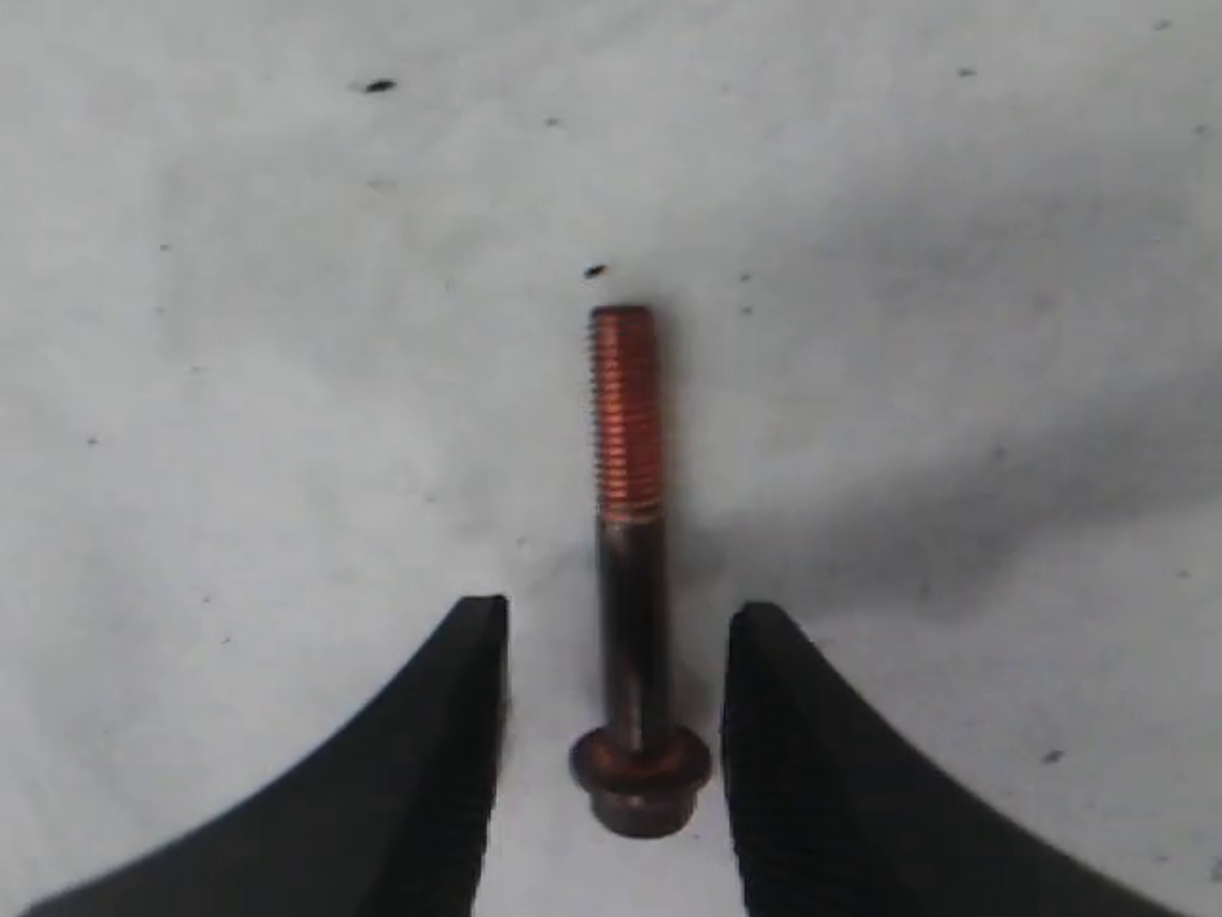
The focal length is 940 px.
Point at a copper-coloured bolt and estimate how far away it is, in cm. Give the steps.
Position in the image: (631, 554)
Edge pixels: (640, 306), (640, 837)
Size in the image = 837 - 306 = 531 px
Actual size ≈ 7.5 cm
Distance = focal length · actual size / size in the image = 940 · 7.5 / 531 = 13.3 cm
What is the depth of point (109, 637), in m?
0.159
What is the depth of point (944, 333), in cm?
13.1
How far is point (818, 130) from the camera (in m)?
0.128
